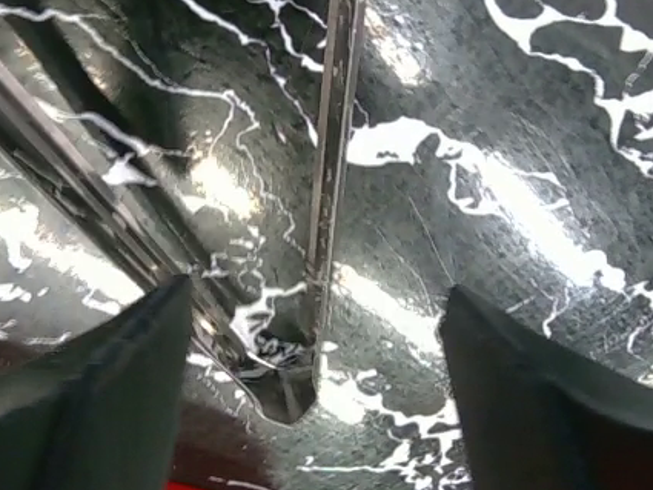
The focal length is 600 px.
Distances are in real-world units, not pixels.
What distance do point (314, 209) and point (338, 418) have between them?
4.43 inches

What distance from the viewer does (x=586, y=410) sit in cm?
7.4

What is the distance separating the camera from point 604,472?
0.215ft

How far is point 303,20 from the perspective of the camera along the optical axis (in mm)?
138

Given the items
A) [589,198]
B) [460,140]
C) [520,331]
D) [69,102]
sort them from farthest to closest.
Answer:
1. [589,198]
2. [460,140]
3. [69,102]
4. [520,331]

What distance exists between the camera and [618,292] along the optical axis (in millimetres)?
229

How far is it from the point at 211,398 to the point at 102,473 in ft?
0.46

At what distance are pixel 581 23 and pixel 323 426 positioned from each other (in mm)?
181

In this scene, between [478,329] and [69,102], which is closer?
[478,329]

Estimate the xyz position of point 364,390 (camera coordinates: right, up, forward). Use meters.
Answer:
(0.015, -0.058, 0.242)

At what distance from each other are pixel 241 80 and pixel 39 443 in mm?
99

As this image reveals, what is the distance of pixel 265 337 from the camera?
0.21m

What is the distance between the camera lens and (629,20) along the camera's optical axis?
0.498 feet

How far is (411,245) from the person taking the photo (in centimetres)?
19.2

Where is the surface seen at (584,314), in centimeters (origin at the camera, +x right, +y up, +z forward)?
(10.0, -2.7, 23.4)

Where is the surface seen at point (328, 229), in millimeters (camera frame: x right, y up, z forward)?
(0, 5, 182)

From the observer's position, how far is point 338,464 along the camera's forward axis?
0.28 meters

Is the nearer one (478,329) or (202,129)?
(478,329)

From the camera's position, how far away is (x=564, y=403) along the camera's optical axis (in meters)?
0.08

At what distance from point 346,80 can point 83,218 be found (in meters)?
0.08

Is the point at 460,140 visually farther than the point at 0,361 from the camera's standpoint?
No

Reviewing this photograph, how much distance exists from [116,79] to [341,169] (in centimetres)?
6.4

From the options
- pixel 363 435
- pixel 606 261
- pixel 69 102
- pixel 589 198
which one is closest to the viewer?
pixel 69 102
